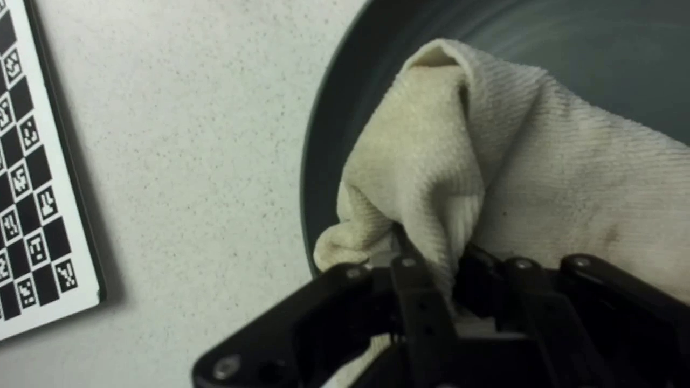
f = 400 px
Estimate the camera's range to the spot at (216, 228). Measure in inches. Format: JSON

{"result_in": 10.7}

Is the towel at (420, 145) further away from the camera than the spot at (160, 195)? Format: JSON

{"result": false}

how far is it the towel at (420, 145) to the spot at (461, 222)
Measure in inches. Format: JSON

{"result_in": 1.3}

Is the spot at (147, 303) nearer the camera than the spot at (654, 79), or is it the reverse? Format: JSON

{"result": "spot at (654, 79)"}

If I'm looking through this camera, how far away is the spot at (306, 142)? Measure in inches. Format: JSON

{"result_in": 8.0}

